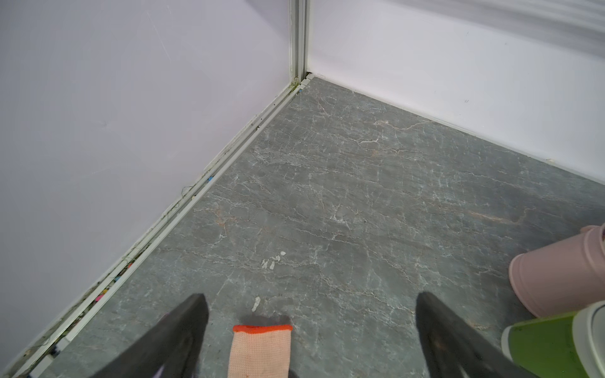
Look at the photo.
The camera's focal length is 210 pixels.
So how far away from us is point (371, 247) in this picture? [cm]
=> 32.0 cm.
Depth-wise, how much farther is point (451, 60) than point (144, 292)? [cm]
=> 14.4 cm.
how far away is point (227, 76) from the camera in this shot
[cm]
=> 39.0 cm.
